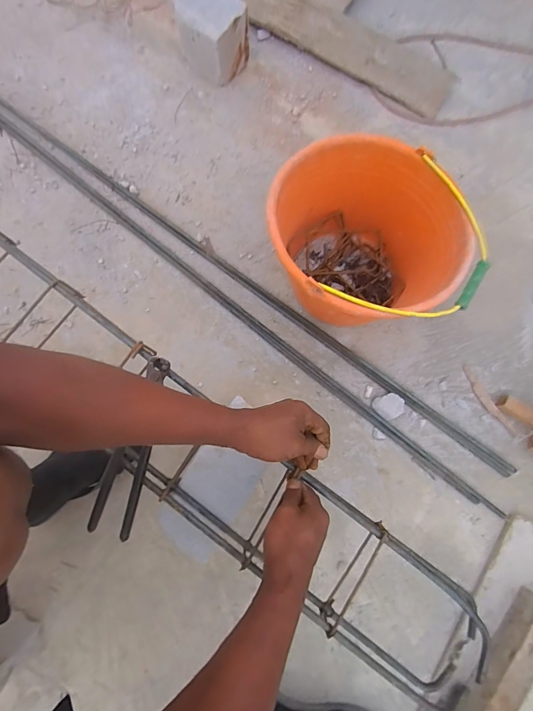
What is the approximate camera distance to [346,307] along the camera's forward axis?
0.51m

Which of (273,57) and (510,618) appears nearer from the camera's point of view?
(510,618)

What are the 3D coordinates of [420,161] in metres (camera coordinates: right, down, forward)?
(0.237, -0.299, 0.542)

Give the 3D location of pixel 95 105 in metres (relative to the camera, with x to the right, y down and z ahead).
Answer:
(-0.424, -0.620, 0.872)

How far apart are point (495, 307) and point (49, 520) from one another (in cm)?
97.4

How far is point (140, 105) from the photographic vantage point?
34.28 inches

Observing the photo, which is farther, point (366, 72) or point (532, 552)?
point (366, 72)

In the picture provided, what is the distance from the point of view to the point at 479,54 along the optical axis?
86.0cm

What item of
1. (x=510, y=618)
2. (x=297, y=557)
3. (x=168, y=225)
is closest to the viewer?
(x=297, y=557)

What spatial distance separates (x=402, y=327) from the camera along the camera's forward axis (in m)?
0.72

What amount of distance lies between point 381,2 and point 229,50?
1.348 ft

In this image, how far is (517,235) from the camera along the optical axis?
75.4cm

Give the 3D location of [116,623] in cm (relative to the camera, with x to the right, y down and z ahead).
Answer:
(-26.7, 47.6, 62.5)

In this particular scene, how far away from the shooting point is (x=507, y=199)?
2.525 ft

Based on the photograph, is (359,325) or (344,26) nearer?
(359,325)

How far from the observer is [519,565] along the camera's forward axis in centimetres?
62.4

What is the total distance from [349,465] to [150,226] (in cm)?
65.5

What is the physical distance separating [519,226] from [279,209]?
0.55 m

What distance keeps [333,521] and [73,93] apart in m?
1.17

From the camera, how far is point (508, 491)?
0.66 metres

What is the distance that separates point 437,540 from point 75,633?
2.186ft

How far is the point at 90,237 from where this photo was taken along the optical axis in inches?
30.66

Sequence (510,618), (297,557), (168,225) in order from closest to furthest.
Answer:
(297,557) < (510,618) < (168,225)
